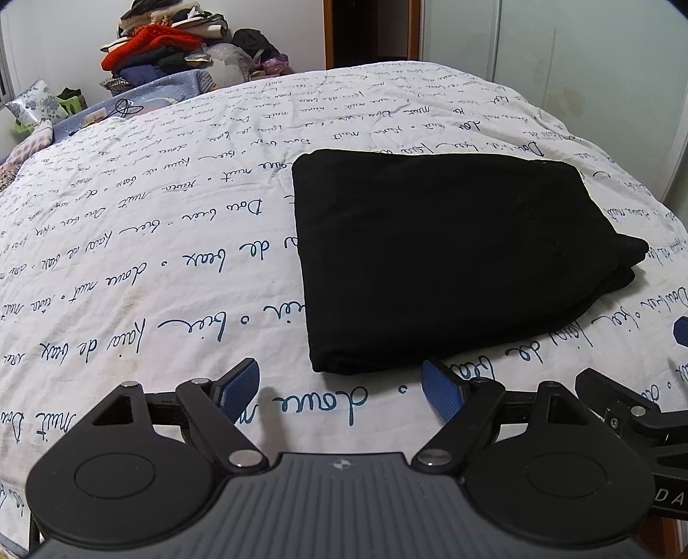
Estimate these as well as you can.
- Is the spot at (179,116) or is the spot at (392,290) the farther one from the camera?
- the spot at (179,116)
- Tell me the distance between the camera and the spot at (231,278). Use centimetres.
- 21.8 centimeters
- Answer this for the image: the spot at (142,111) closer to the camera than the spot at (480,325)?
- no
- From where this photo was taken, how far away is the spot at (126,120) (centimetres)?
- 59.4 centimeters
- In the actual world, the spot at (413,438) is how far from the spot at (480,325) (centimetres)?
- 7.0 centimeters
- How far is the spot at (413,438) from where the picture was taken (centimetres)?
- 14.3 centimeters
- Could you work out the distance between the spot at (231,278) and the spot at (179,116) (centimetres)?
- 54.1 centimeters
